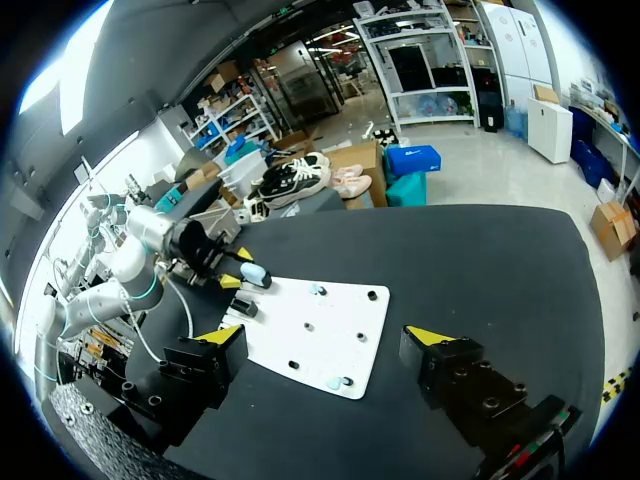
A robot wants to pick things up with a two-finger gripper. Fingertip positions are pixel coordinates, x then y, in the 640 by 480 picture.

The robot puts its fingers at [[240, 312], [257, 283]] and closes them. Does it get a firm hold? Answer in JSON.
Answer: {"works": false, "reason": "finger_hits_object"}

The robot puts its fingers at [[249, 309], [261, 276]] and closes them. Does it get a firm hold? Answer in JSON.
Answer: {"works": false, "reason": "finger_hits_object"}

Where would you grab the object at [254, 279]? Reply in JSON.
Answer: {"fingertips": [[249, 290], [268, 265]]}

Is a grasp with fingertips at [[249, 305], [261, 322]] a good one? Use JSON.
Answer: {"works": true}

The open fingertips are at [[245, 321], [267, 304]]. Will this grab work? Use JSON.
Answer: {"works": true}

